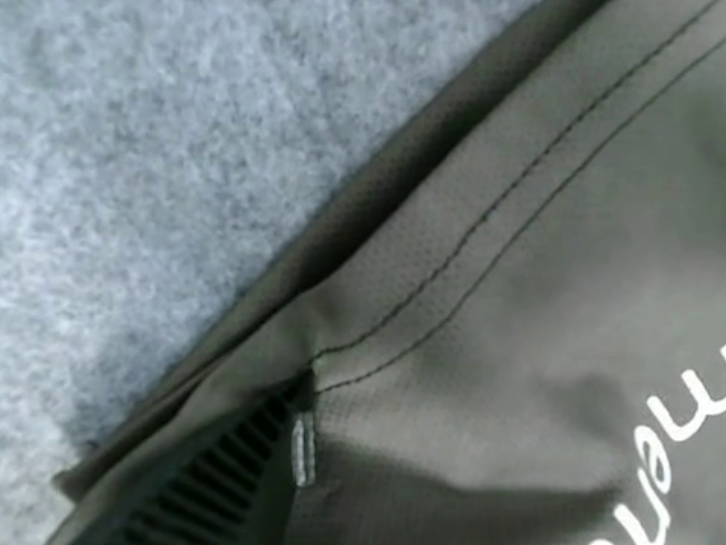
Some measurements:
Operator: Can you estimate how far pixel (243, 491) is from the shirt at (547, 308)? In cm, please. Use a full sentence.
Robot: The distance from the shirt at (547, 308) to pixel (243, 491) is 7.1 cm.
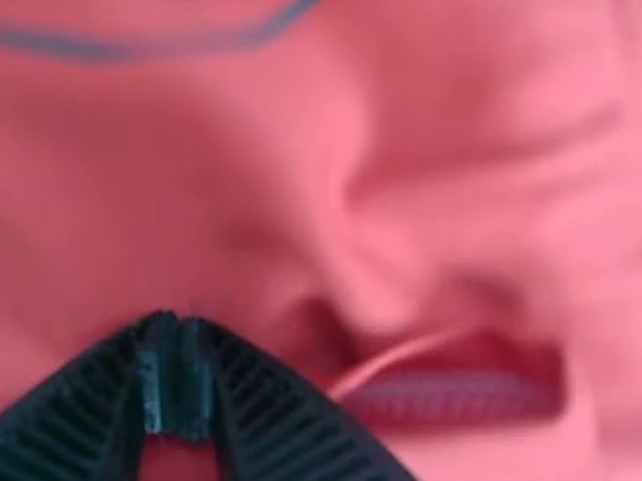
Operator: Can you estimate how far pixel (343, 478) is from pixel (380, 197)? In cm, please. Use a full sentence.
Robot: The distance from pixel (380, 197) to pixel (343, 478) is 5.3 cm.
